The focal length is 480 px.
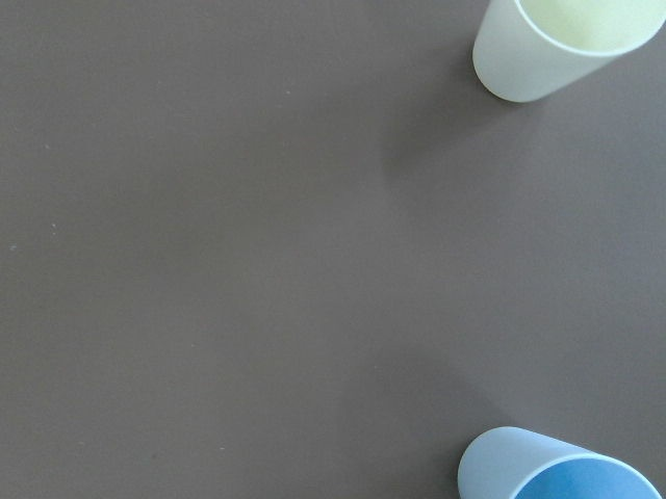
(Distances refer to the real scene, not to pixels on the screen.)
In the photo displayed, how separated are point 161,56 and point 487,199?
212 millimetres

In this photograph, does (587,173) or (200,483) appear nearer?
(200,483)

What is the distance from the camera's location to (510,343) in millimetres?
278

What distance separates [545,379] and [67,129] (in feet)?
1.026

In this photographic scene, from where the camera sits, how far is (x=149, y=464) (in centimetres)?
26.5

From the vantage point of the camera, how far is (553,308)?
281 mm

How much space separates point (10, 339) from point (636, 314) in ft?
1.174

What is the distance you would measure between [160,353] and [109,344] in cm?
2.9

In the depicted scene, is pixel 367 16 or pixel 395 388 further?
pixel 367 16

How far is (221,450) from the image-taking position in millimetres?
267

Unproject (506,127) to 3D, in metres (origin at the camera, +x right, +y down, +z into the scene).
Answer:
(0.104, -0.075, 0.291)

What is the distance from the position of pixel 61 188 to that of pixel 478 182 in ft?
0.796

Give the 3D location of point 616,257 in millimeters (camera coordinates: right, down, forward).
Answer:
(167, 3, 285)

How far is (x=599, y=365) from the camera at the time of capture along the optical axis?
0.279 meters

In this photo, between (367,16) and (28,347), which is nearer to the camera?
(28,347)

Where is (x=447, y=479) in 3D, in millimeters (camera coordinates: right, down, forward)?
(64, 127, 269)

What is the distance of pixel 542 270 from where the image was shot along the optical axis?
11.15 inches

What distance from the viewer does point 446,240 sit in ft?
0.928

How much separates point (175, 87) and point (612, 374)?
30.5 cm

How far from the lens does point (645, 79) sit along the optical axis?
29.8 centimetres

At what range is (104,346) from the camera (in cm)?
27.1
